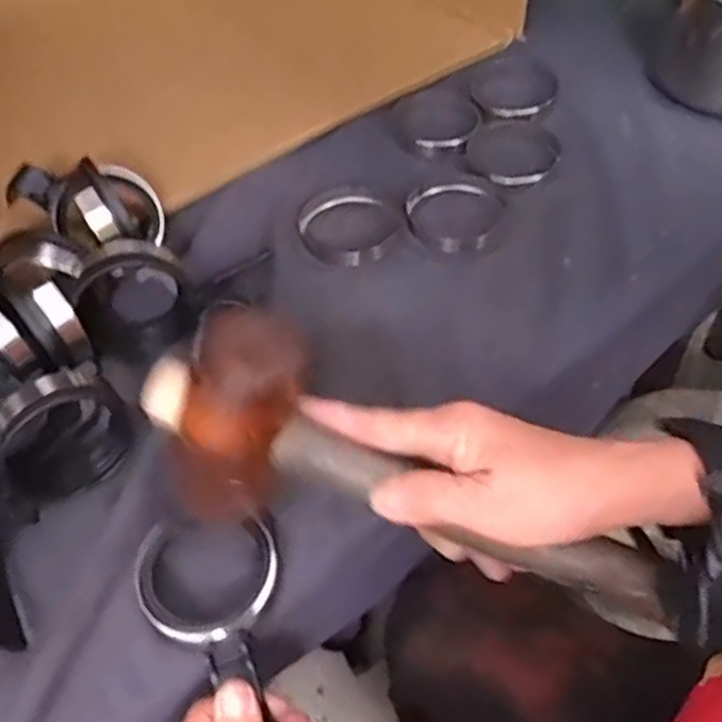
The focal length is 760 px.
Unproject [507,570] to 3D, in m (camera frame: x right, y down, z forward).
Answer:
(0.070, 0.101, 0.367)

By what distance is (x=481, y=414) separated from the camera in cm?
34.5

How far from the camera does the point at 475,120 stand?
23.56 inches

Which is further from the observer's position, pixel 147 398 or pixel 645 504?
pixel 147 398

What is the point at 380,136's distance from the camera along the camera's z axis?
1.942 ft

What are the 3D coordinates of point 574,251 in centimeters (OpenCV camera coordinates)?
(14.5, -7.4, 51.9)

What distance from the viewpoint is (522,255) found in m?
0.523

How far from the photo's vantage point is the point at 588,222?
21.44 inches

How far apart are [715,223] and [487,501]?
0.357 meters

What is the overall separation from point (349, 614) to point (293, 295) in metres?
0.206

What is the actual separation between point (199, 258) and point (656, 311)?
0.319 meters

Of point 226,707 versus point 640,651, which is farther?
point 640,651

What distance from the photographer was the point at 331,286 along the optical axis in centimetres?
51.1

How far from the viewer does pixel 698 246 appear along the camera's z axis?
1.846 ft

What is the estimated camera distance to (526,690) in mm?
432

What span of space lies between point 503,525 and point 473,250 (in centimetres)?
24.5

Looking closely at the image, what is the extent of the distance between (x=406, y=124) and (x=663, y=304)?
0.775 ft

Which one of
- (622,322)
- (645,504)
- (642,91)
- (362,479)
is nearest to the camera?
(645,504)

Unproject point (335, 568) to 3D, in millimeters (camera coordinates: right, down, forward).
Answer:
(-14, 116, 427)

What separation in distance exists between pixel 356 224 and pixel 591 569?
292 millimetres

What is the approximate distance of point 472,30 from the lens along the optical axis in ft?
2.218

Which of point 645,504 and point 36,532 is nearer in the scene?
point 645,504

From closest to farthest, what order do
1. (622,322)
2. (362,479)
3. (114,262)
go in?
(362,479) → (114,262) → (622,322)
